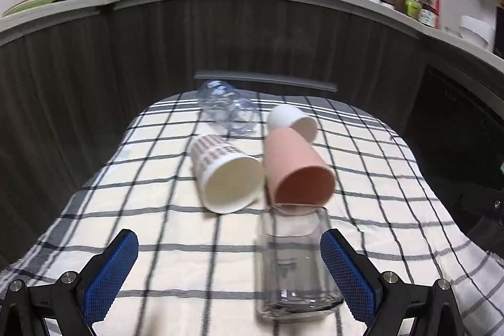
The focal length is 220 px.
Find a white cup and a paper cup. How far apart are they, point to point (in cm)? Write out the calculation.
White cup: at (282, 115), depth ≈ 31.5 cm
Paper cup: at (228, 176), depth ≈ 22.7 cm
Difference across the image ≈ 11.7 cm
Depth difference = 31.5 - 22.7 = 8.8 cm
Distance = sqrt(difference across the image^2 + depth difference^2) = sqrt(11.7^2 + 8.8^2) = 14.6 cm
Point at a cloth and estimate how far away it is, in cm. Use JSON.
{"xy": [180, 326], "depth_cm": 15.0}
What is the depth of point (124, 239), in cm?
9.3
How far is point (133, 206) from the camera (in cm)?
25.1
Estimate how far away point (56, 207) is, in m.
0.583
